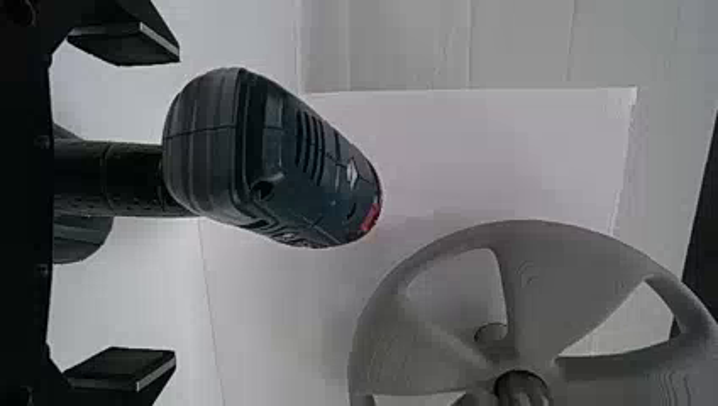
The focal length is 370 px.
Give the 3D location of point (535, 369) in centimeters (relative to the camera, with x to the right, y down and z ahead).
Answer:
(14.2, 13.2, 29.0)

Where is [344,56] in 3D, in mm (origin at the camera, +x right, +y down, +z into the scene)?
(-32, -356, 870)

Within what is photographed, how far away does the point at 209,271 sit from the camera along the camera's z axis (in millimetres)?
373

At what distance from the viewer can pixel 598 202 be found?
339 mm

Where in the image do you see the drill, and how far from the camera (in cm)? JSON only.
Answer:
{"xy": [280, 166], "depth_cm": 9.2}

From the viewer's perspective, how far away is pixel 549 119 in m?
0.324

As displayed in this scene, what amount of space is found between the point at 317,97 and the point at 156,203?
0.738 feet

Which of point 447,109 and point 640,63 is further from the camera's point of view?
point 640,63

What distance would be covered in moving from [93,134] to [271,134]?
0.209 meters

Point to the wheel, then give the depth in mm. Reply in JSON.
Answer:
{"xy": [541, 286], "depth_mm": 260}

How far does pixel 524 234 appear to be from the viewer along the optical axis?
26.5cm

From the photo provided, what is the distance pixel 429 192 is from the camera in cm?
34.5

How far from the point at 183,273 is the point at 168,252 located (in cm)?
3.2

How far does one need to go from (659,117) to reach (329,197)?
107.6cm

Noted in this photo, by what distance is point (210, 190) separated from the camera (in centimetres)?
9.1

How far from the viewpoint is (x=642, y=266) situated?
0.249 metres

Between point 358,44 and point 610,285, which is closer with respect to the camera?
point 610,285

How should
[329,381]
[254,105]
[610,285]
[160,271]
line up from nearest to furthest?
[254,105]
[610,285]
[160,271]
[329,381]

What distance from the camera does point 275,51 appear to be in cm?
65.8
